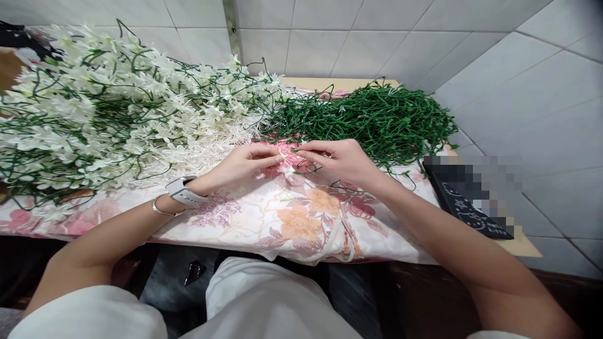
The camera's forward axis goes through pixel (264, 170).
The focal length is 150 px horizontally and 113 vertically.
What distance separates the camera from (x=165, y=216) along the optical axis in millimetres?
197

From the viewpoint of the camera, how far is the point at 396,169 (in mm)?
280

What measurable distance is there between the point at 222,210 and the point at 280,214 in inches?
3.71

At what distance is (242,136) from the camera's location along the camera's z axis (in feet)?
1.00

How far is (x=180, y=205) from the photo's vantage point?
0.646ft

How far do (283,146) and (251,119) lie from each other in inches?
3.83

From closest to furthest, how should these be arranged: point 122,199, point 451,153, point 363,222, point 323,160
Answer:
1. point 323,160
2. point 363,222
3. point 122,199
4. point 451,153

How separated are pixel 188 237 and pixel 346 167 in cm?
25.9

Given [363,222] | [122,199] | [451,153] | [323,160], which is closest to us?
[323,160]

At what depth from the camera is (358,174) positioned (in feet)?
0.60

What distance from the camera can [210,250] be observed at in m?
0.54

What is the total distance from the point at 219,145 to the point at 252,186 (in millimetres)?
125

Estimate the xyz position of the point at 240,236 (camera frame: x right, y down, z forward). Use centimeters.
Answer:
(-3.5, 13.0, 21.9)

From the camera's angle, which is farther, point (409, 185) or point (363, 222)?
point (409, 185)

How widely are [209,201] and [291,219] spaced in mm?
140

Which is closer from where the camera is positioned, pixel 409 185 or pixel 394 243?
pixel 394 243

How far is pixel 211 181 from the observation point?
0.19 metres

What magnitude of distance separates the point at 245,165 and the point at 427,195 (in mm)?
324

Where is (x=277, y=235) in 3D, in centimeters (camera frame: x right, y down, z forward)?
(2.0, 13.0, 21.9)

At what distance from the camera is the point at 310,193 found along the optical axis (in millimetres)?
253

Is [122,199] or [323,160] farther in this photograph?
[122,199]

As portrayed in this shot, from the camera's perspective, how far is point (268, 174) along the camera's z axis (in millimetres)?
276

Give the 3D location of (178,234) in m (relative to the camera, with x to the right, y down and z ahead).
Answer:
(-0.128, 0.129, 0.223)
